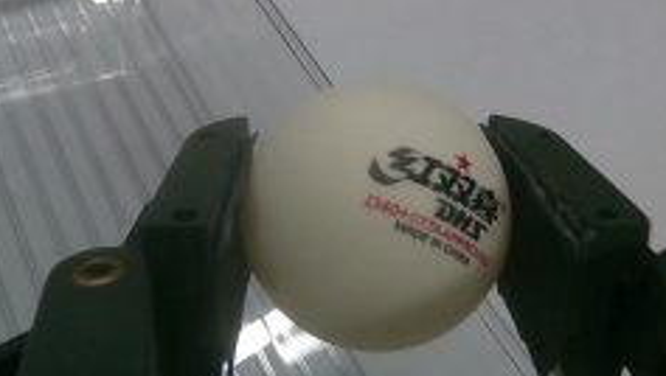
**How much more depth does the spot at 80,68 have than the spot at 422,144, in m?**
roughly 0.158 m

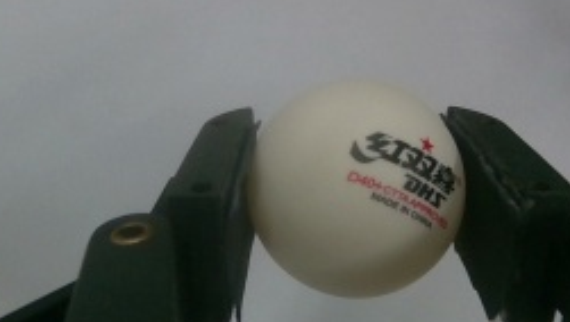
**How much more depth does the spot at 203,55 have than the spot at 80,128, in m?**
roughly 0.036 m

